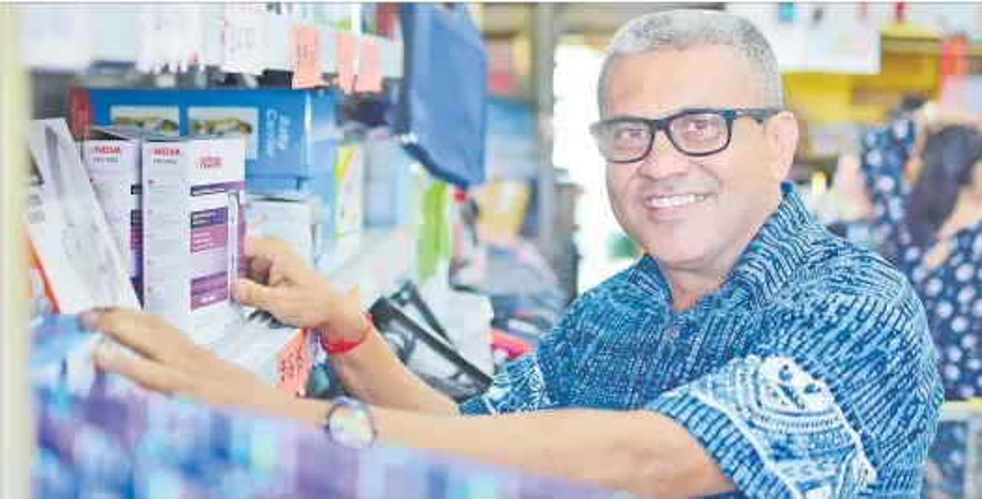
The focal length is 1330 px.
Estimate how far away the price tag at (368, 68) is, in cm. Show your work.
Edge pixels: (370, 37), (366, 93)
True span ≈ 12.3 cm
Span in the image = √((370 − 366)² + (93 − 37)²) = 56 px
Depth = focal length × true span / span in the image = 1330 × 12.3 / 56 = 292.1 cm
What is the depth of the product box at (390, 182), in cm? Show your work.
Edge pixels: (387, 139), (387, 227)
True span ≈ 23.7 cm
Span in the image = 227 − 139 = 88 px
Depth = focal length × true span / span in the image = 1330 × 23.7 / 88 = 358.2 cm
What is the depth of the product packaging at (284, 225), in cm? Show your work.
Edge pixels: (312, 195), (312, 264)
True span ≈ 12.7 cm
Span in the image = 264 − 195 = 69 px
Depth = focal length × true span / span in the image = 1330 × 12.7 / 69 = 244.8 cm
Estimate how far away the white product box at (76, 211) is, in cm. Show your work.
Edge pixels: (31, 120), (106, 305)
True span ≈ 23.9 cm
Span in the image = √((106 − 31)² + (305 − 120)²) = 200 px
Depth = focal length × true span / span in the image = 1330 × 23.9 / 200 = 158.9 cm
